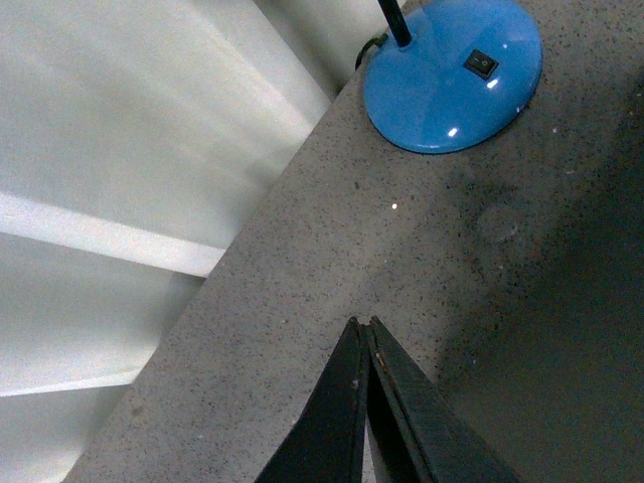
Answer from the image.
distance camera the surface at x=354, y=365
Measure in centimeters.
~7.9 centimetres

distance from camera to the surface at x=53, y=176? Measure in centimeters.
~23.8 centimetres

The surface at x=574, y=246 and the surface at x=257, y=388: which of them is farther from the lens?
The surface at x=257, y=388

